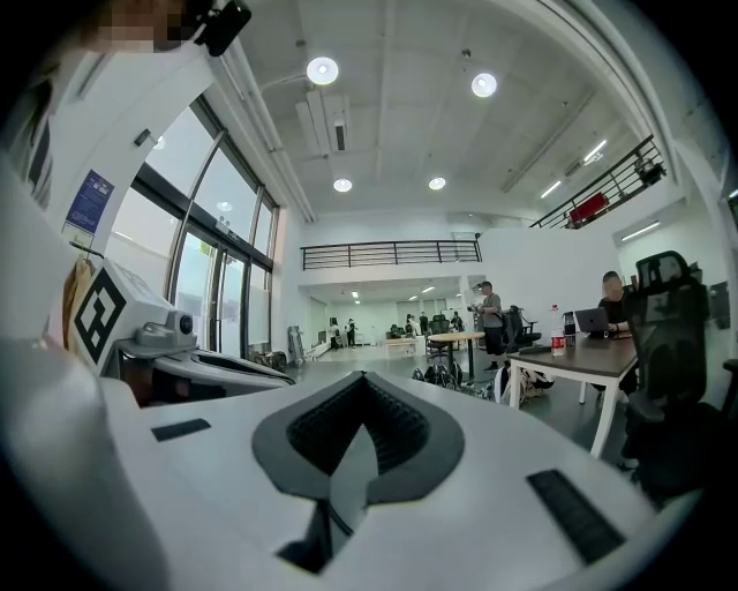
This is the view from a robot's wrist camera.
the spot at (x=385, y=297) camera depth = 7.17 m.
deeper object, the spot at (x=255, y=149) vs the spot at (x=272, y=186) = The spot at (x=272, y=186).
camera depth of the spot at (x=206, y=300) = 2.16 m.
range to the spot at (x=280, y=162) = 3.42 m.
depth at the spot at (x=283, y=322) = 4.23 m.
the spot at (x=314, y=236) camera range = 5.89 m.
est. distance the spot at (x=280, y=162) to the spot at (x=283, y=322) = 3.99 m.
